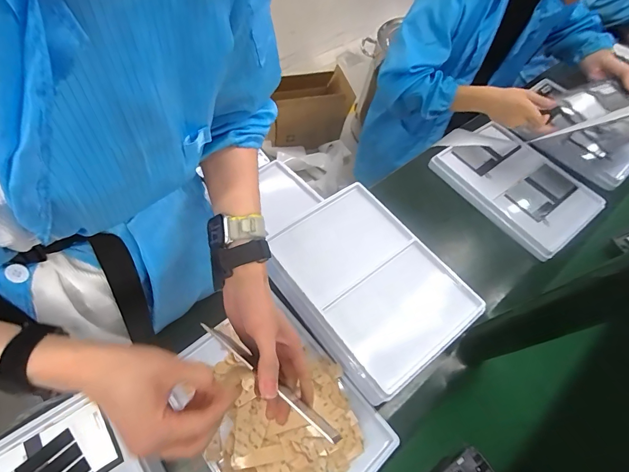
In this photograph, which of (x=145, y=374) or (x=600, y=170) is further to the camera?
(x=600, y=170)

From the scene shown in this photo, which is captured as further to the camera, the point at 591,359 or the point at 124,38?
the point at 591,359

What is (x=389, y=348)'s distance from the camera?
57.4 centimetres

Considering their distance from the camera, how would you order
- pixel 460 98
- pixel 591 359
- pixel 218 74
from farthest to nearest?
pixel 460 98, pixel 591 359, pixel 218 74

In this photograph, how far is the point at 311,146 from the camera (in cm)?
179.3

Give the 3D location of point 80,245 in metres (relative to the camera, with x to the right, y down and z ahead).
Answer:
(-0.245, 0.010, 0.351)

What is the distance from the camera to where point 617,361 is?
54.9 centimetres

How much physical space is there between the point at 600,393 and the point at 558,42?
981 millimetres

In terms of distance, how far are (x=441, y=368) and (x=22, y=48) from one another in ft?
2.209

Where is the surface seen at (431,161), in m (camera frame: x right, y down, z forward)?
(0.278, -0.180, 0.886)

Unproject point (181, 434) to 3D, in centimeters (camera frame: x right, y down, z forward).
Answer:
(-11.5, 17.1, 29.7)

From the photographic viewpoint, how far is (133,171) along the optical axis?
25.5 cm

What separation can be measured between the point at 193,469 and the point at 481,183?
799 millimetres

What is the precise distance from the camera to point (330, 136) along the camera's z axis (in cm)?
179.0

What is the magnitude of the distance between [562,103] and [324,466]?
0.871 meters

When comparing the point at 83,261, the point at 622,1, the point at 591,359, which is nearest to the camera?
the point at 83,261

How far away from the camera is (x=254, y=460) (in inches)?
20.03

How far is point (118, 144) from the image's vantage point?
230 mm

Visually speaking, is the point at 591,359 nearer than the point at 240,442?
No

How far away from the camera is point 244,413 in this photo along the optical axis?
1.753ft

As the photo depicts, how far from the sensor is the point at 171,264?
0.443 metres

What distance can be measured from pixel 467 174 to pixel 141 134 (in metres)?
0.787

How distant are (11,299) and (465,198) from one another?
0.845m
